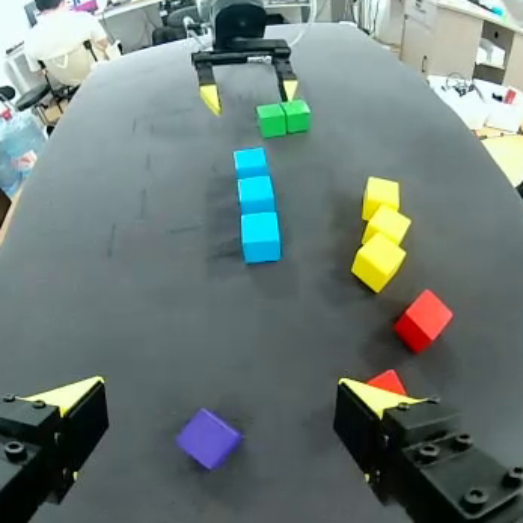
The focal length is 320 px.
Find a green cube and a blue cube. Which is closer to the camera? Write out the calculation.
Green cube: at (270, 113), depth ≈ 34.4 cm
Blue cube: at (259, 226), depth ≈ 25.8 cm
Compare the depths: 25.8 < 34.4
Closer to the camera: blue cube
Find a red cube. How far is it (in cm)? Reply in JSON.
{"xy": [427, 317], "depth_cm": 19.1}
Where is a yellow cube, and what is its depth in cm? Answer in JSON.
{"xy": [377, 261], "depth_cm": 22.1}
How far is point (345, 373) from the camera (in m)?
0.212
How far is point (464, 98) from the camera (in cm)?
128.1
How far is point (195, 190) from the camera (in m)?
0.337
